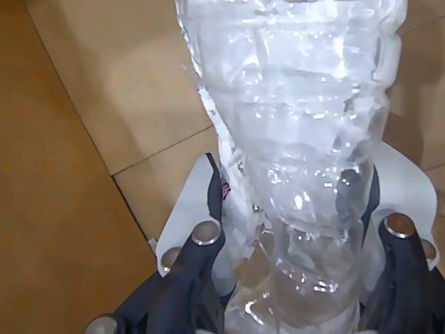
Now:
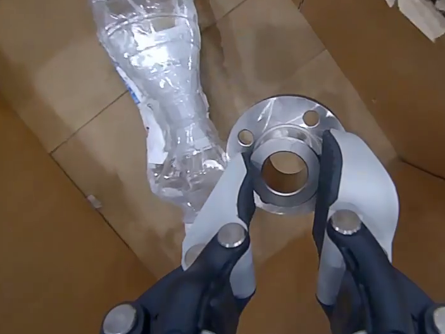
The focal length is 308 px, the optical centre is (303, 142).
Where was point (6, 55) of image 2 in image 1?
[75, 33]
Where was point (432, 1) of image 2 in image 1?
out of view
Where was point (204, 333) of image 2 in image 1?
on the gripper
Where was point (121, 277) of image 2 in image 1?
out of view
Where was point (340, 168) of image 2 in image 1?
moved
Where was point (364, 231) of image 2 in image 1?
on the gripper
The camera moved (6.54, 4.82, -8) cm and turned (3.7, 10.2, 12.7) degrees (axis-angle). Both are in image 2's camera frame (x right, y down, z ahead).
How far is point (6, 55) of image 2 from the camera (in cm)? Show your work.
Same point in image 1: (75, 33)
Lens distortion: too large to triangulate
Depth ≈ 21.3 cm
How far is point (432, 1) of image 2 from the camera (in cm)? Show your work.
Same point in image 1: out of view, so can't triangulate
Depth ≈ 8.8 cm
